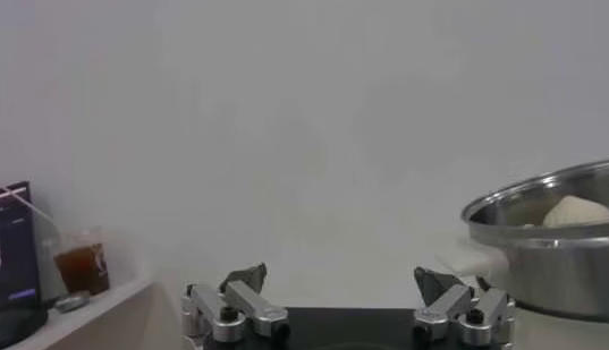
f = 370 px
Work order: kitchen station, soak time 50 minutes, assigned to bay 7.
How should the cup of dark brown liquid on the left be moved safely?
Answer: Keep it upright and grip it gently so that nothing spills.
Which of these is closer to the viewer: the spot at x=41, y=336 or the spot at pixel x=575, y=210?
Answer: the spot at pixel x=575, y=210
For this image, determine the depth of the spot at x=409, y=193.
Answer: around 0.694 m
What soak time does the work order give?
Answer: 50 minutes
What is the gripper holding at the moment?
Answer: Nothing, it's empty.
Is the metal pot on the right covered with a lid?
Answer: No, it's open.
